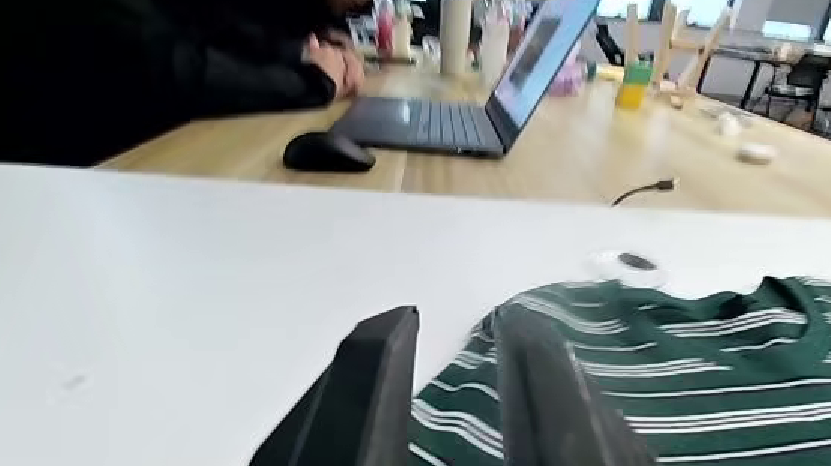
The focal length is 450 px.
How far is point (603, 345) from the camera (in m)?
0.24
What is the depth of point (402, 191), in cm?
43.8
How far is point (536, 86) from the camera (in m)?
0.59
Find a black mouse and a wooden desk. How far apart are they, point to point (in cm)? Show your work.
Black mouse: pixel (324, 153), depth ≈ 45.9 cm
Wooden desk: pixel (731, 168), depth ≈ 60.0 cm
Difference across the image ≈ 50.0 cm
Depth difference = 60.0 - 45.9 = 14.1 cm
Distance = √(difference across the image² + depth difference²) = √(50.0² + 14.1²) = 52.0 cm
